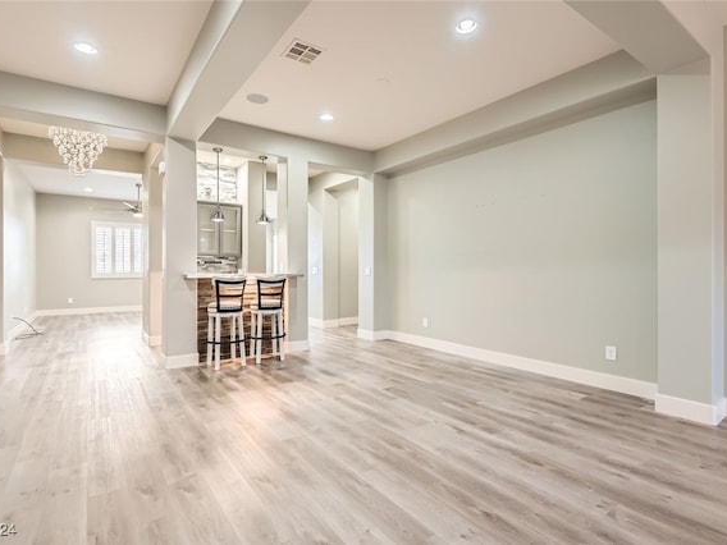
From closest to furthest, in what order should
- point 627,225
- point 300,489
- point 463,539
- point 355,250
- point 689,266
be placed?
point 463,539 → point 300,489 → point 689,266 → point 627,225 → point 355,250

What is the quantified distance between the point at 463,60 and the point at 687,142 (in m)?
1.91

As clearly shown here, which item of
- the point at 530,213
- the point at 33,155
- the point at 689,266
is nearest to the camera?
the point at 689,266

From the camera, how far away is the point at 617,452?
254 centimetres

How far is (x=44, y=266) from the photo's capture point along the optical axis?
945 cm

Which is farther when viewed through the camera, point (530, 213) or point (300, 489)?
point (530, 213)

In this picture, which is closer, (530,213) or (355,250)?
(530,213)

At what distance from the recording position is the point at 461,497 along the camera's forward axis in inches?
79.9

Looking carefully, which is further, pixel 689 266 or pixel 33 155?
pixel 33 155

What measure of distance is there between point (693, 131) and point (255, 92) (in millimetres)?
3956

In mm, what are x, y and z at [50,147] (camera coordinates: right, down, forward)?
(-4778, -1903, 5779)

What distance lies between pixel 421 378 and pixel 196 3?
390 centimetres

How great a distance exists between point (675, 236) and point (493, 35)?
7.07 feet

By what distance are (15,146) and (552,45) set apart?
6971 mm

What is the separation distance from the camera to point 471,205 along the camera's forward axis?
17.1 feet

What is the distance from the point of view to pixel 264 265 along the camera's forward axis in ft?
24.9

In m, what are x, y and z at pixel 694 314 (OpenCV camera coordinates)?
(2.54, 0.32, 3.04)

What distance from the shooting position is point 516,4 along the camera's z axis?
2.77 m

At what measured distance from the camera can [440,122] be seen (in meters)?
5.12

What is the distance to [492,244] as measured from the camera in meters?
4.94

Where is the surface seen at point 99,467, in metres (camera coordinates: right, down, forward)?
(-1.58, 1.17, 2.27)

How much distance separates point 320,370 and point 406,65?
11.0 ft

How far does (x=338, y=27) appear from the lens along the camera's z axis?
9.86ft
